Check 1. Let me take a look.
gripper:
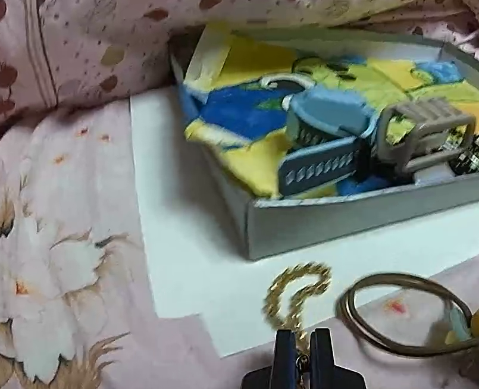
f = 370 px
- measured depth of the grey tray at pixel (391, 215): 17.9 centimeters
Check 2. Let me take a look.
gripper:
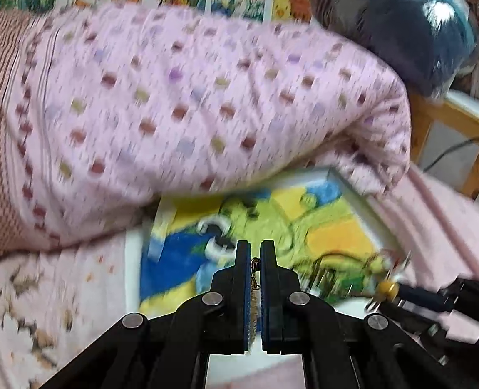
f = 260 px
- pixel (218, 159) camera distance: 31.0 centimeters
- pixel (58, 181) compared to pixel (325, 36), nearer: pixel (58, 181)
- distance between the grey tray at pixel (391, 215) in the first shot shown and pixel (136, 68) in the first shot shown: 22.6 centimeters
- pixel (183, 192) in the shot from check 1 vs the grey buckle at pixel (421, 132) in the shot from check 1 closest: the grey buckle at pixel (421, 132) in the shot from check 1
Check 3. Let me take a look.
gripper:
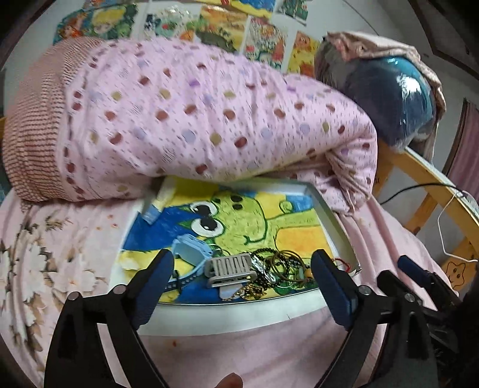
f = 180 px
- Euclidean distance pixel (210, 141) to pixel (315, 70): 71.7 centimeters
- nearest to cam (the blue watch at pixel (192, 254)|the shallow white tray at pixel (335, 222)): the blue watch
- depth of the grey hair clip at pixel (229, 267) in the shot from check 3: 20.1 centimeters
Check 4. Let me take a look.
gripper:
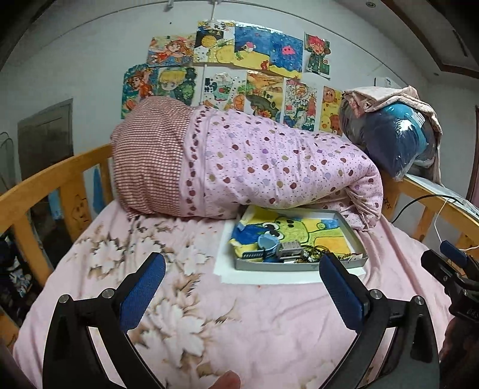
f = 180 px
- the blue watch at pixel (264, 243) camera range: 42.4 centimeters
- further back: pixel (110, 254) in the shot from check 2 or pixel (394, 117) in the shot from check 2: pixel (394, 117) in the shot from check 2
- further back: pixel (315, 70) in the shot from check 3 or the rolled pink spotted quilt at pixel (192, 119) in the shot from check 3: pixel (315, 70) in the shot from check 3
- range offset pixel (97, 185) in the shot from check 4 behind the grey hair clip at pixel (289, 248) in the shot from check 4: 64.9 centimeters
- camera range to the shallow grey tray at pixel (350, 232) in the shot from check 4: 49.0 centimeters
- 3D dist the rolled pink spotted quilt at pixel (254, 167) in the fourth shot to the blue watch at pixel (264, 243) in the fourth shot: 20.5 centimeters
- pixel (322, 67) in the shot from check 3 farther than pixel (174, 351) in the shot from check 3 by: 39.9 centimeters
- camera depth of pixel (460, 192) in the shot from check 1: 18.5 centimeters
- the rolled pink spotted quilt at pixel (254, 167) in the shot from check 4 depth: 49.7 centimeters
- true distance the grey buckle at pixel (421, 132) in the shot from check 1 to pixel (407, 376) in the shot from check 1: 12.5 centimeters
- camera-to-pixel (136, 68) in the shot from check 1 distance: 28.1 centimeters
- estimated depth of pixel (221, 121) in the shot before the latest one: 25.6 centimeters
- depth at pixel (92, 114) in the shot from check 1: 27.8 centimeters
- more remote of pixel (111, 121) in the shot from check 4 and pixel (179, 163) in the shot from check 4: pixel (111, 121) in the shot from check 4
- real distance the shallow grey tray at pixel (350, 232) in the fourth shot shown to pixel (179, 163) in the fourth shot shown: 54.2 centimeters
